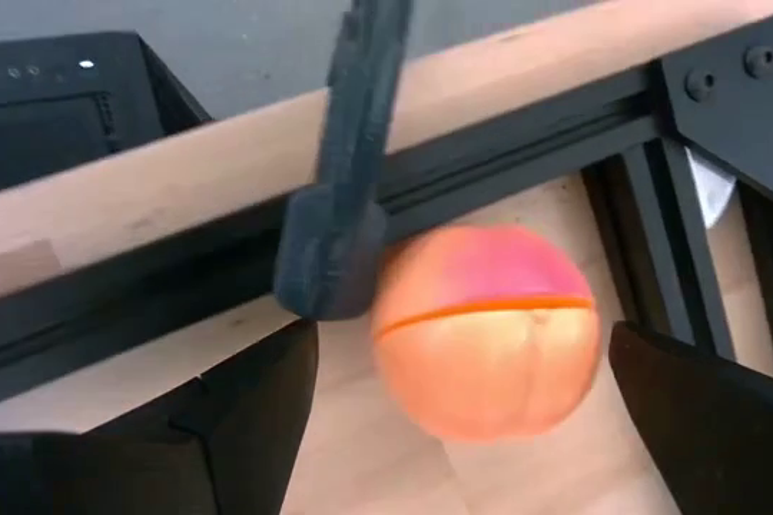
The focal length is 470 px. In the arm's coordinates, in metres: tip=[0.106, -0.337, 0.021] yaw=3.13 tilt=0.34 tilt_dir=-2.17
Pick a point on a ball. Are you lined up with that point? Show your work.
Ball: pixel (484, 336)
Going straight down, the gripper lands at: (460, 340)
Offset right in the picture ≈ 0.001 m
Offset up in the picture ≈ 0.004 m
Picture right, in the arm's axes = (cos(yaw), sin(yaw)) = (cos(3.13), sin(3.13)) = (-1.000, 0.012)
Picture up, in the arm's axes = (-sin(yaw), cos(yaw)) = (-0.012, -1.000)
Move = offset right · picture right + offset up · picture up = 0.001 · (-1.000, 0.012) + 0.004 · (-0.012, -1.000) = (-0.001, -0.004) m
New position = tip + move = (0.106, -0.337) + (-0.001, -0.004) = (0.105, -0.341) m
Distance to move = √((-0.001)² + (-0.004)²) = 0.004 m
Lined up (within 0.02 m)? 0.004 < 0.02, so yes
